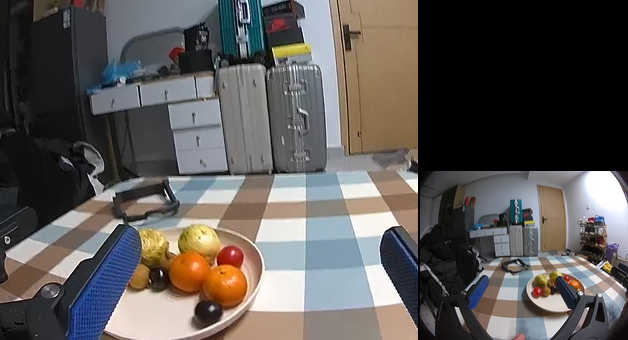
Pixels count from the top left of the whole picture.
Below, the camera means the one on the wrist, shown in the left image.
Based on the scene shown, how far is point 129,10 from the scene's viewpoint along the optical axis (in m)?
2.223

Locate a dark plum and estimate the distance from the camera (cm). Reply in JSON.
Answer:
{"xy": [207, 312], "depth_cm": 22.7}

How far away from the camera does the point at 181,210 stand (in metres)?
0.508

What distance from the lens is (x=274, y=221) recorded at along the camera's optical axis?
0.415 m

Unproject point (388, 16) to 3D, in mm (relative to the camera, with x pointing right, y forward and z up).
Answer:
(1413, 1773, 1247)

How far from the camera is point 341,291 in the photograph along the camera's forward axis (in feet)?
0.800

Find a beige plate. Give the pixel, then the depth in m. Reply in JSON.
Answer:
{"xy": [172, 331], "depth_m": 0.231}

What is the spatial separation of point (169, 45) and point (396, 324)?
2.371m

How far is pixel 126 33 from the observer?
2286 mm

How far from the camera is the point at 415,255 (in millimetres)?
73

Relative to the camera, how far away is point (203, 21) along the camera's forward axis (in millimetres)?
2127

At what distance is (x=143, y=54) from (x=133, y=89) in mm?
563

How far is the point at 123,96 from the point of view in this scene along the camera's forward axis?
6.292ft

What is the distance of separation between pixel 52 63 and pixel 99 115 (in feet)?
1.957

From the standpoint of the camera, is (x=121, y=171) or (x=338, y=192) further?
(x=121, y=171)

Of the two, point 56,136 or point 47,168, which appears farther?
point 56,136

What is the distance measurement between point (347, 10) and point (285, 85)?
3.186 ft

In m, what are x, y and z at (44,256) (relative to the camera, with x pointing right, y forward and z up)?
(-0.263, 0.389, -0.135)

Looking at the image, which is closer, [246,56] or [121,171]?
[246,56]
